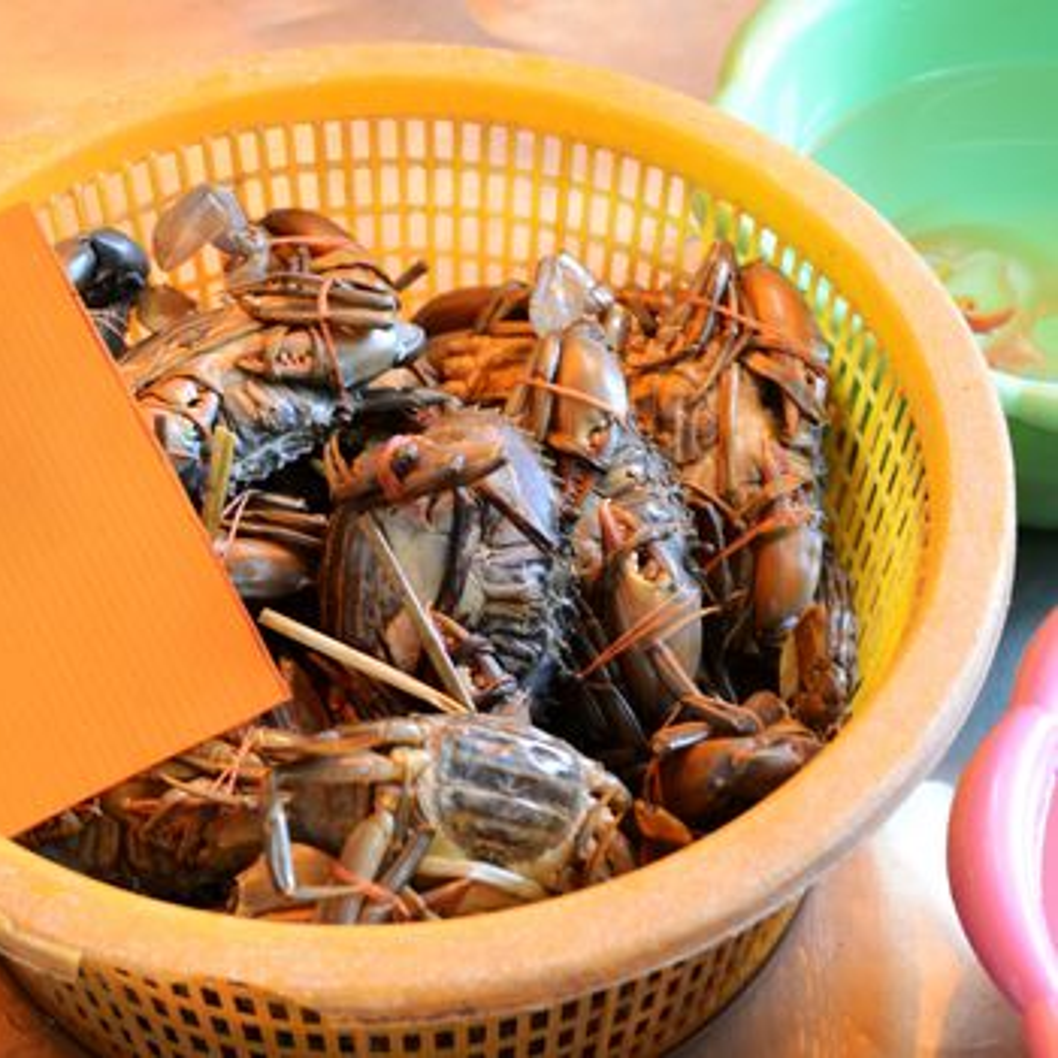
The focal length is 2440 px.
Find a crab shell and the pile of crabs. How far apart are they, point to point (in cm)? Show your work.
Crab shell: pixel (454, 554), depth ≈ 88.4 cm
Pile of crabs: pixel (473, 566), depth ≈ 89.2 cm
Offset across the image ≈ 0.8 cm
Depth offset = 89.2 - 88.4 = 0.8 cm
Straight-line distance = √(offset across the image² + depth offset²) = √(0.8² + 0.8²) = 1.1 cm
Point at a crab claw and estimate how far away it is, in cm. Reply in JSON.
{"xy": [648, 612], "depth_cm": 90.3}
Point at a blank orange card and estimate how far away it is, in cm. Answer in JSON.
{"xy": [1, 524], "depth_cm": 83.5}
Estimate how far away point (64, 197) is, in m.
0.984
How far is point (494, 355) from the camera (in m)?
0.992
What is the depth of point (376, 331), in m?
0.941
